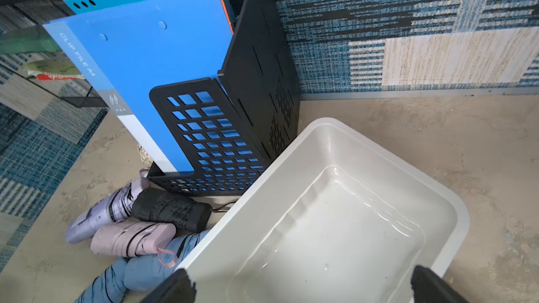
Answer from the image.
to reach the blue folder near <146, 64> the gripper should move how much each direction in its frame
8.0 inches left; 1.9 inches up; 9.8 inches forward
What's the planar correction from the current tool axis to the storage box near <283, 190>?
1.2 inches left; 4.5 inches down
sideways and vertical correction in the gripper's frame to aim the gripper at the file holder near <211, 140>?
4.9 inches left; 1.5 inches down
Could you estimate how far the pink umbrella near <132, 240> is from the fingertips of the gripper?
17.5 inches
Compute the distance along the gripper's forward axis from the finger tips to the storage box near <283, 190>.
8.7 inches
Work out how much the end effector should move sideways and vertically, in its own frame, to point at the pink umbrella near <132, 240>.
11.9 inches left; 8.9 inches down
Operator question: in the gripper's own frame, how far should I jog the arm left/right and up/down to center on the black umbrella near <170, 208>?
10.3 inches left; 8.2 inches down
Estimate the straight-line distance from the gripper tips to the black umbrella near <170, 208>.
17.5 inches
